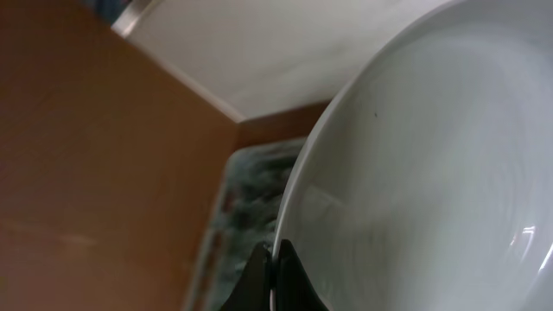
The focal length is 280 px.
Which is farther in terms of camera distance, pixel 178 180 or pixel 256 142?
pixel 256 142

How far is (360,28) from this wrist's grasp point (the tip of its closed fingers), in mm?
443

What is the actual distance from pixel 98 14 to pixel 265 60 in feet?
1.202

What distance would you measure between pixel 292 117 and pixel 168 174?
0.324 meters

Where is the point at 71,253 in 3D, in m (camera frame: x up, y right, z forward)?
(-0.177, -0.373, 0.504)

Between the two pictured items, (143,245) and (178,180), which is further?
(178,180)

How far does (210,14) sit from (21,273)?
0.542m

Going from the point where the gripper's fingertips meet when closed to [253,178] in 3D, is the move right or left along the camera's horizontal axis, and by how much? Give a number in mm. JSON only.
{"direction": "left", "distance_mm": 49}

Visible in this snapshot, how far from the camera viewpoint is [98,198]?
54.3 centimetres

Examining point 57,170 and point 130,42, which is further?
point 130,42

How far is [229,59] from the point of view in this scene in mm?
609

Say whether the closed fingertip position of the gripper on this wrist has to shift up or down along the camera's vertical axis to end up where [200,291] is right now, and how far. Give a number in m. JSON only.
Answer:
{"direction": "down", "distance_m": 0.218}

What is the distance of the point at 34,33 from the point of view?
50.6 cm

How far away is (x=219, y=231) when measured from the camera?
574 millimetres

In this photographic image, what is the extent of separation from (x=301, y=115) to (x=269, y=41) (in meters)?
0.203

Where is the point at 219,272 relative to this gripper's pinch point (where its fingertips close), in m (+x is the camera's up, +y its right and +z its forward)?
(-0.190, -0.110, 0.443)

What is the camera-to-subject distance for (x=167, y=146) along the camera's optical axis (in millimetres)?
654

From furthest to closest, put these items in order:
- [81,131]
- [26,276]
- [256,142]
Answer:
1. [256,142]
2. [81,131]
3. [26,276]

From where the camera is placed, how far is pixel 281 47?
1.748 feet

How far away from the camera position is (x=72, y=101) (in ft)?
1.752

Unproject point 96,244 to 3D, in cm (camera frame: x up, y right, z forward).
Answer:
(-17.0, -34.5, 53.1)

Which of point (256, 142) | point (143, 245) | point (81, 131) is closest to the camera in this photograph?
point (81, 131)

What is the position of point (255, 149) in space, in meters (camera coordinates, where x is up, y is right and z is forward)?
(0.014, -0.044, 0.576)

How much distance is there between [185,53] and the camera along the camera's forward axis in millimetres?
632

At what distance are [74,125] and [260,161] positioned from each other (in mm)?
364

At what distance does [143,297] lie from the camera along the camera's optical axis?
0.576 metres

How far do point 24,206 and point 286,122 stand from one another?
534 millimetres
